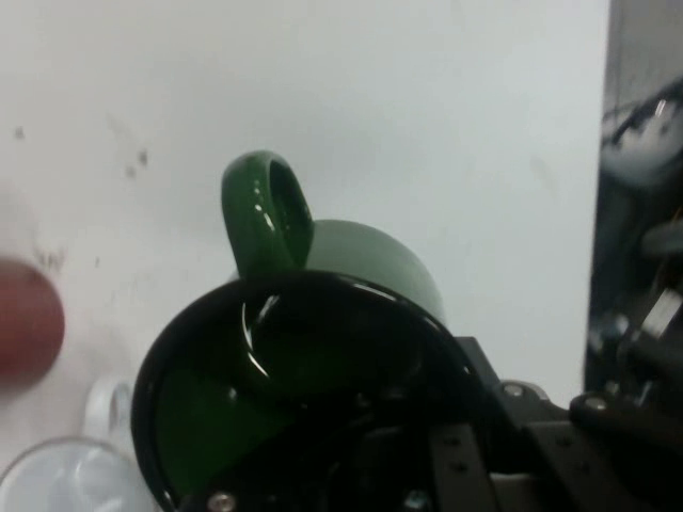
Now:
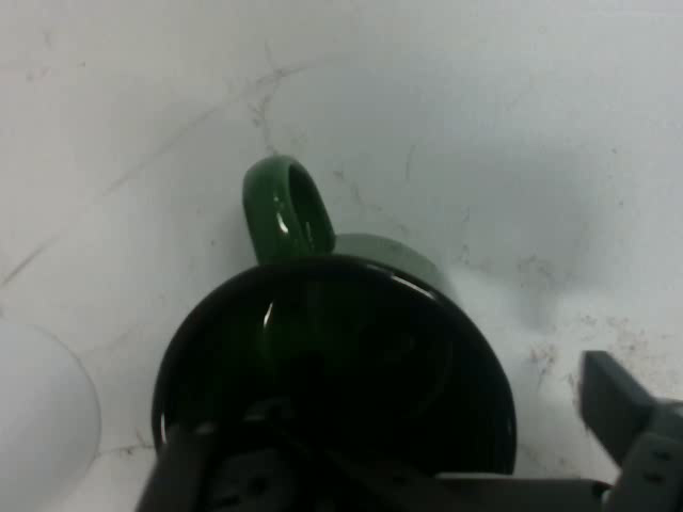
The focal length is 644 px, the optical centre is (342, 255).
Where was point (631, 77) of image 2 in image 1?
[533, 288]
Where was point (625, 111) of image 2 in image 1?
[531, 306]
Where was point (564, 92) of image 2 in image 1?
[497, 293]
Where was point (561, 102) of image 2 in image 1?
[496, 299]
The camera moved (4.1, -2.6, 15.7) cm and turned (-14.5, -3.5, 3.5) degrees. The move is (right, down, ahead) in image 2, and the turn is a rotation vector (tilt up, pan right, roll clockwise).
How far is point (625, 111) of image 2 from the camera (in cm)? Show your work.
In image 1: (531, 306)
Lens distortion: small
Without the rotation = (531, 306) rotated by (14.5, 3.5, -3.5) degrees = (576, 128)
Disparity in x = 576 − 625 = -49 px
Pixels from centre = 576 − 342 = 234 px
Depth = (focal length × move right − pixels from centre × move ahead) ÷ disparity = (644 × 4.1 − 234 × 15.7) ÷ (-49) = (2640.4 − 3673.8) ÷ (-49) = -1033.4 ÷ (-49) = 21.1 cm
